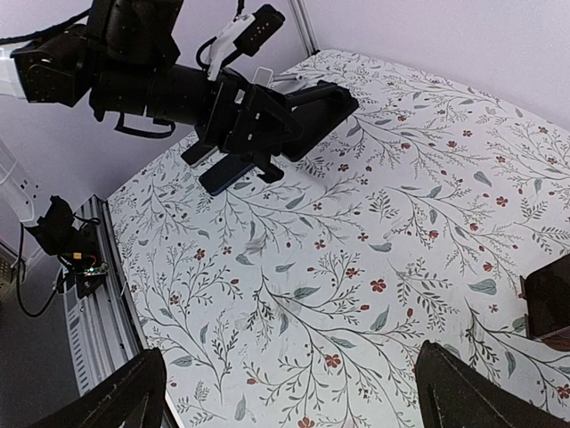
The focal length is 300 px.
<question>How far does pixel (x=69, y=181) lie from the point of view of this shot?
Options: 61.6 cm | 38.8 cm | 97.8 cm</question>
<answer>61.6 cm</answer>
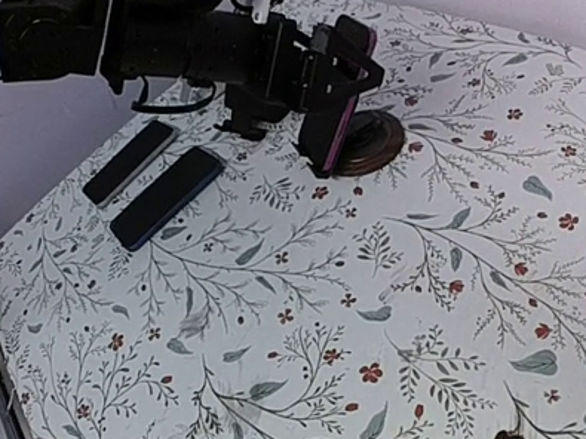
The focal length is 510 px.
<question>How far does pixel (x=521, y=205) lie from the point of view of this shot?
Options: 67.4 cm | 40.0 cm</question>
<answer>40.0 cm</answer>
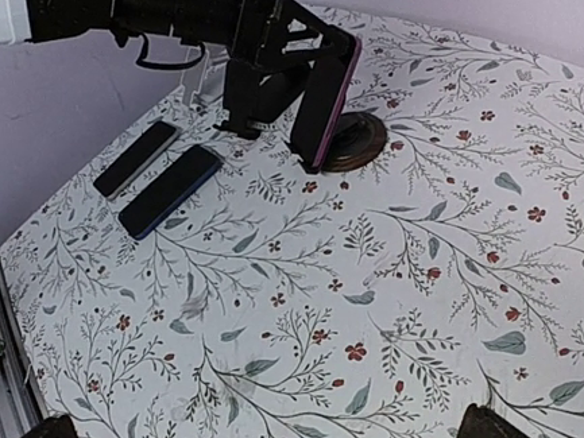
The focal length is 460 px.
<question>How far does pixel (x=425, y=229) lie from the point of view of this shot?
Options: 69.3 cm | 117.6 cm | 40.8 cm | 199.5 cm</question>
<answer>40.8 cm</answer>
